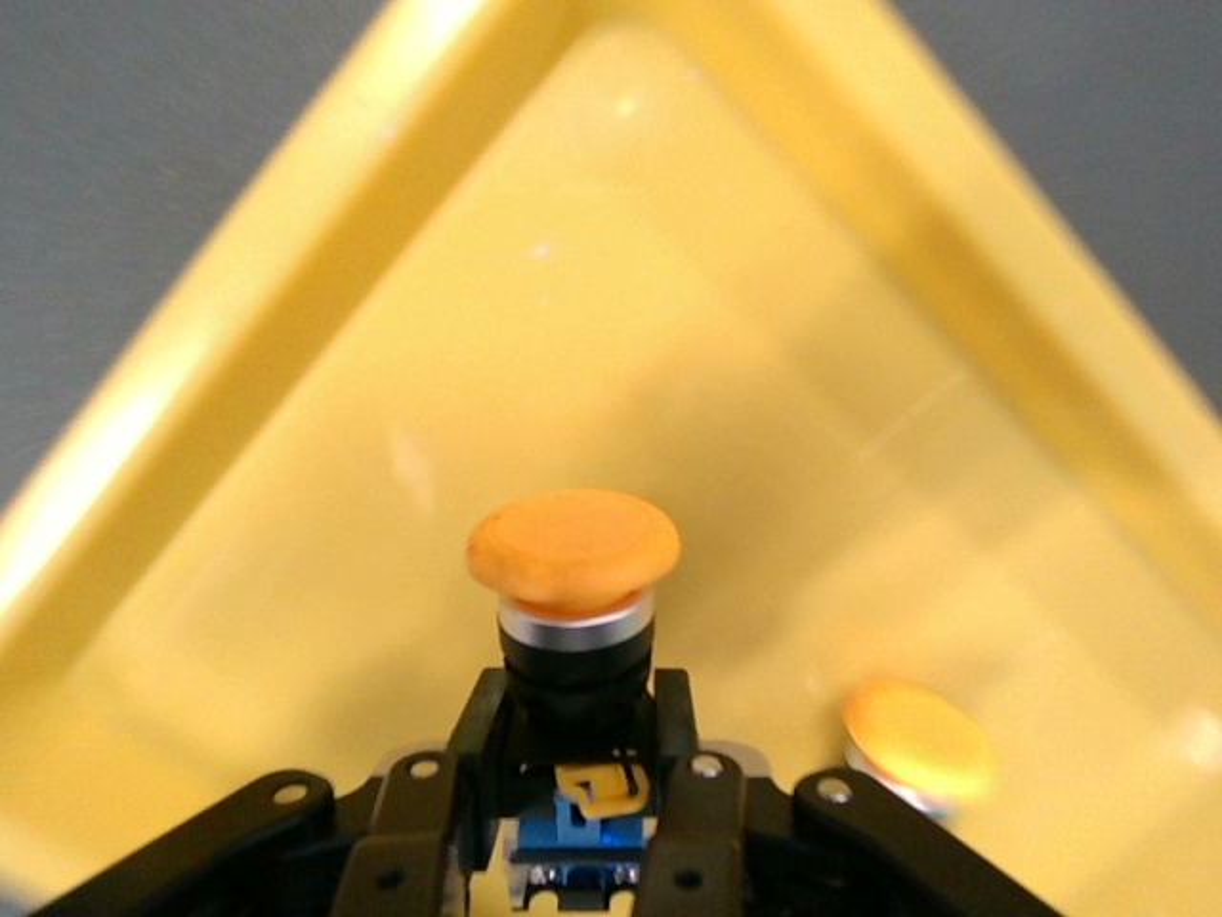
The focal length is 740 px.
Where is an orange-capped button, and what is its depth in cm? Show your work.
Pixel: (566, 553)
Edge pixels: (468, 554), (676, 554)
Apparent size = 676 - 468 = 208 px
Physical size ≈ 3.8 cm
Distance = focal length · physical size / apparent size = 740 · 3.8 / 208 = 13.5 cm
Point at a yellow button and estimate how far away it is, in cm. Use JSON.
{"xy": [909, 734], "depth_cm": 19.5}
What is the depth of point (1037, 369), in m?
0.178
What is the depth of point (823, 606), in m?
0.202
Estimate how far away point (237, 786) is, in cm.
20.1
